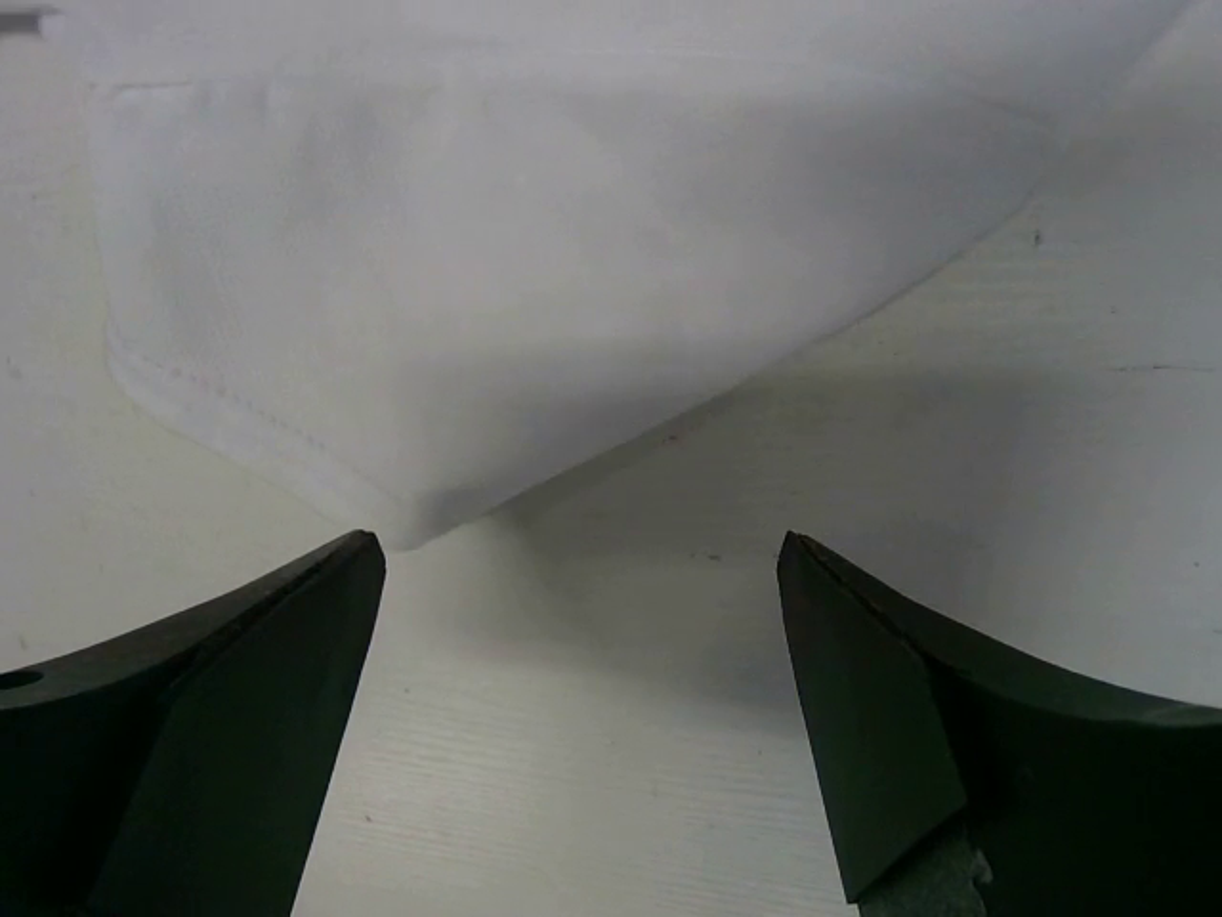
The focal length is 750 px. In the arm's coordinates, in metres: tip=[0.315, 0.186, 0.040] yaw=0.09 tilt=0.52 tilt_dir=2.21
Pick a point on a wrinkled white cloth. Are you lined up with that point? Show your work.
Wrinkled white cloth: pixel (434, 247)
Going straight down, the gripper lands at: (619, 491)
Error right in the image ≈ -0.041 m
Error up in the image ≈ 0.054 m
Image right, in the arm's axes = (cos(yaw), sin(yaw)) = (cos(0.09), sin(0.09)) = (0.996, 0.090)
Image up, in the arm's axes = (-sin(yaw), cos(yaw)) = (-0.090, 0.996)
Move = error right × image right + error up × image up = -0.041 × (0.996, 0.090) + 0.054 × (-0.090, 0.996) = (-0.046, 0.050) m
Target = tip + move = (0.315, 0.186) + (-0.046, 0.050) = (0.269, 0.236) m
Length of the move = √((-0.046)² + 0.050²) = 0.068 m
Lined up (within 0.02 m)? 0.068 ≥ 0.02, so no
